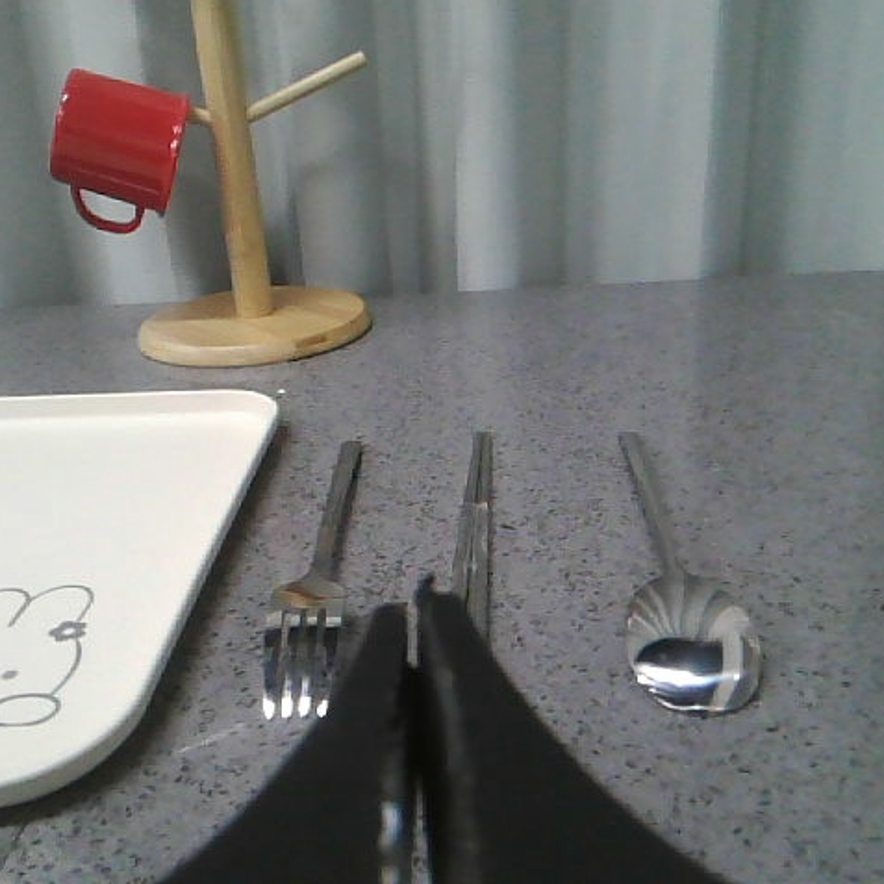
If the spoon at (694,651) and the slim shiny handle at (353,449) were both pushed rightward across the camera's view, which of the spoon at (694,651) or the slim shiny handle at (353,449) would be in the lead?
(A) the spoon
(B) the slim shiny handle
(A) the spoon
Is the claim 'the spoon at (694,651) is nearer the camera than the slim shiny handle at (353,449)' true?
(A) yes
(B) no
(A) yes
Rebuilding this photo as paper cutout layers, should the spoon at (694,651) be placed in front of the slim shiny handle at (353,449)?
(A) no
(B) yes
(B) yes
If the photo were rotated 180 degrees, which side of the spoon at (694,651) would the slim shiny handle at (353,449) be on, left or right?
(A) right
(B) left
(A) right
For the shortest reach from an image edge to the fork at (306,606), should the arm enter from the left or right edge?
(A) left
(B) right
(A) left
